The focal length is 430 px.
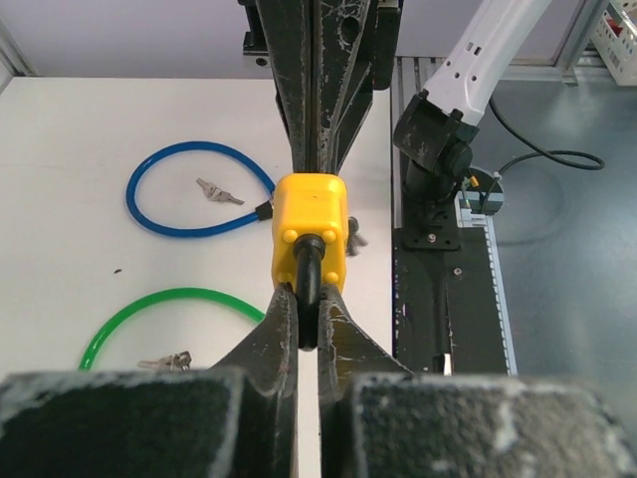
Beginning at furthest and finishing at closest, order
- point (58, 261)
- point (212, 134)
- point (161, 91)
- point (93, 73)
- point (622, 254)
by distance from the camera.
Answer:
point (93, 73) → point (161, 91) → point (212, 134) → point (58, 261) → point (622, 254)

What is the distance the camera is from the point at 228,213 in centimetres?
59.3

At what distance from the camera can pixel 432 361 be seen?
466 millimetres

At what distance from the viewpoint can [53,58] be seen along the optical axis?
815 mm

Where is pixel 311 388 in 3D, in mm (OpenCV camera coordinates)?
(-2, 30, 87)

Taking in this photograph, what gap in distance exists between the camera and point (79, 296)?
1.750 ft

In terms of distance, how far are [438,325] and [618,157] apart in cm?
38.7

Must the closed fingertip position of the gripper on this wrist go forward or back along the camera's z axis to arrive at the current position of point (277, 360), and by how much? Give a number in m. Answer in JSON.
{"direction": "back", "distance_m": 0.068}

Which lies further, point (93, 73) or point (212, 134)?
point (93, 73)

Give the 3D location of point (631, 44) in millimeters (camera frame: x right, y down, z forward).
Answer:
(474, -295, 645)

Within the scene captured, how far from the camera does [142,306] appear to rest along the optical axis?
518 millimetres

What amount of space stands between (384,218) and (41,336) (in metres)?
0.451

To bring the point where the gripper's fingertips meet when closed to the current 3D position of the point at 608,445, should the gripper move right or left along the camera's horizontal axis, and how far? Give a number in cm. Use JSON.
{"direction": "right", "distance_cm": 2.4}

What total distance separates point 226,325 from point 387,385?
491 millimetres

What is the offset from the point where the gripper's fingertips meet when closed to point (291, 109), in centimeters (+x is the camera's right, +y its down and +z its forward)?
(-0.9, -7.2, 2.7)

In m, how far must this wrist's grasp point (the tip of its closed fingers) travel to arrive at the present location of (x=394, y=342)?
0.360

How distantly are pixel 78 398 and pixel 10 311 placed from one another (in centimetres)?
61.9

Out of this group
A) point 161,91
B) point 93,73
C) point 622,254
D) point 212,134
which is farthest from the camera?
point 93,73

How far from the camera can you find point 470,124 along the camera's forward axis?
0.468 metres

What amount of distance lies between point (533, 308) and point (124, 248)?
519 millimetres

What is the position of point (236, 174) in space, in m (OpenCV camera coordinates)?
(-0.122, -0.095, 0.634)

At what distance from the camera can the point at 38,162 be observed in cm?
66.9

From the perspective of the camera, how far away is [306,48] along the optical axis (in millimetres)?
168

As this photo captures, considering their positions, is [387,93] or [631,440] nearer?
[631,440]

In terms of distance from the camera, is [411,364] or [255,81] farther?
[255,81]

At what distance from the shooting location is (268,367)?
0.078m

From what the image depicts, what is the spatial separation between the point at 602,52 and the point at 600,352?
0.535 metres
